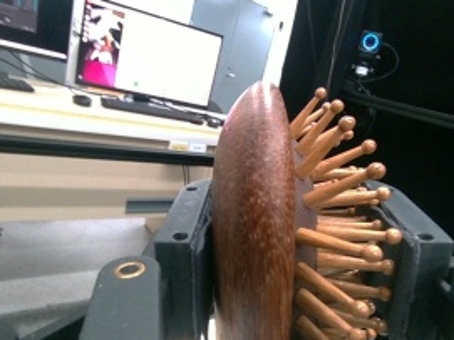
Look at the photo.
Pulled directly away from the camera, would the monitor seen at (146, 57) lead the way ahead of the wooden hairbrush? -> Yes
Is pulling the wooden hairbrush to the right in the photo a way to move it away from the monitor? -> Yes
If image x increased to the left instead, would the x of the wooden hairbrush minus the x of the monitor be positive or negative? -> Negative
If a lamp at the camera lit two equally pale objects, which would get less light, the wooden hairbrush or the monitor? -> The monitor
